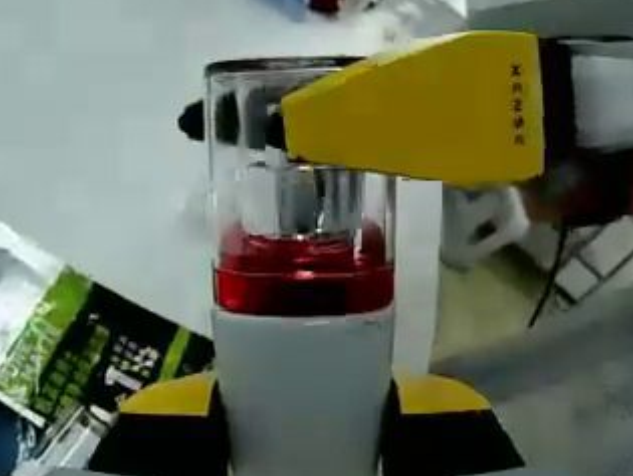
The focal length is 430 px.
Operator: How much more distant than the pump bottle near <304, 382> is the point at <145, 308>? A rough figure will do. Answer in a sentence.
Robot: Taking the pump bottle near <304, 382> as the reference, the point at <145, 308> is farther away by 11 cm.
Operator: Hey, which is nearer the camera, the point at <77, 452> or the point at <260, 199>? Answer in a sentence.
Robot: The point at <77, 452> and the point at <260, 199> differ in depth, and the closer of them is the point at <260, 199>.
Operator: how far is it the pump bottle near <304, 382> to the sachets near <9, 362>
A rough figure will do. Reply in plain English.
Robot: Straight-line distance, the pump bottle near <304, 382> to the sachets near <9, 362>: 14 cm.
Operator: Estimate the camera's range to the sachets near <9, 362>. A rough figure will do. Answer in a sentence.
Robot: Seen from the camera, the sachets near <9, 362> lie at a depth of 14 cm.
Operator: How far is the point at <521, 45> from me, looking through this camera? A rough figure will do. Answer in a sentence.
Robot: From the lens, the point at <521, 45> is about 6 cm away.
